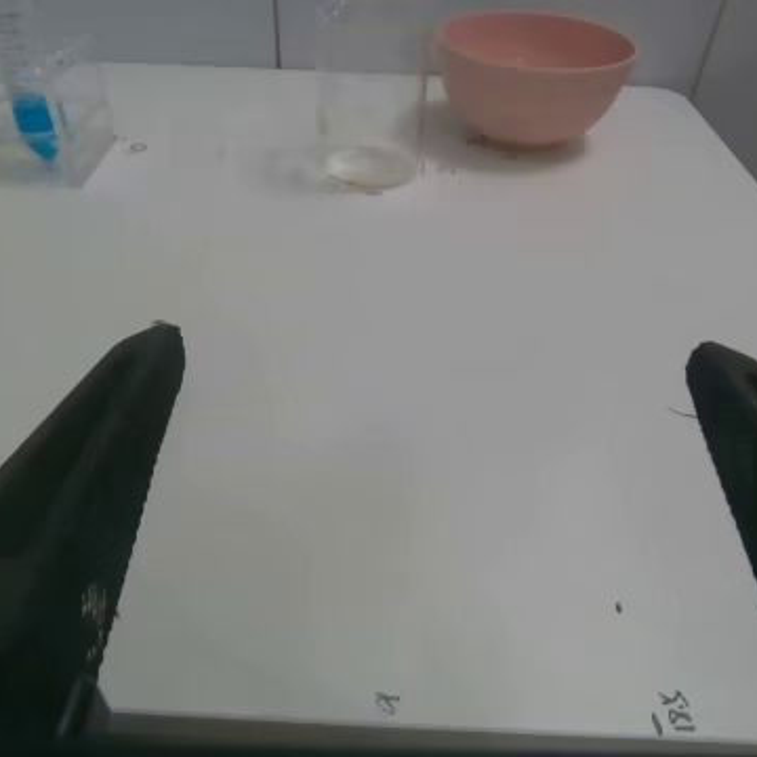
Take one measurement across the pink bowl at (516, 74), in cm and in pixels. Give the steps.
Real size ≈ 12.6 cm
Edge pixels: (444, 79), (625, 79)
Size in pixels = 625 - 444 = 181 px
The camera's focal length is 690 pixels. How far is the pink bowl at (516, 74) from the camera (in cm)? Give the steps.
Distance = focal length * real size / size in pixels = 690 * 12.6 / 181 = 48.0 cm
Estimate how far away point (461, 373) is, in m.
0.33
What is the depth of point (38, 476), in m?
0.08
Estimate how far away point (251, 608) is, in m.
0.24
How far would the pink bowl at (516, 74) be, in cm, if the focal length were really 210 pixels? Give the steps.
Distance = focal length * real size / size in pixels = 210 * 12.6 / 181 = 14.6 cm
